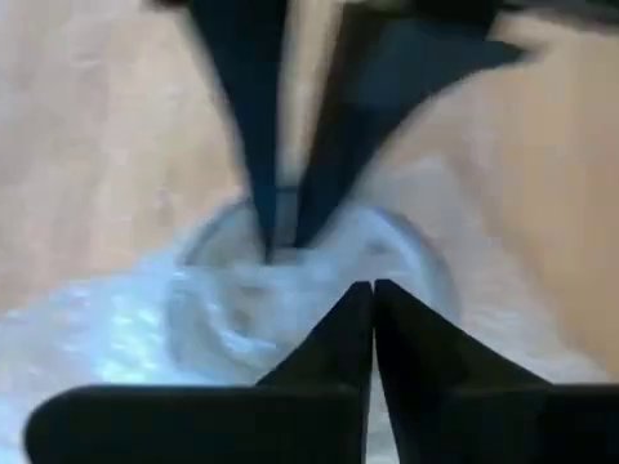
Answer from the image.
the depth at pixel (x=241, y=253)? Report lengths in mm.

225 millimetres.

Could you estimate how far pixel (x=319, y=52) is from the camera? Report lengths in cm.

23.4 centimetres.

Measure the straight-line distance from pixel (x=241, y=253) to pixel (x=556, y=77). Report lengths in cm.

19.9 centimetres.

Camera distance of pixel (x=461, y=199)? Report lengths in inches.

8.8 inches.

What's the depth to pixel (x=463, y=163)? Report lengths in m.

0.224 metres.

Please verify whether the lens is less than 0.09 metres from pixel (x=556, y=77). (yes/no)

No.

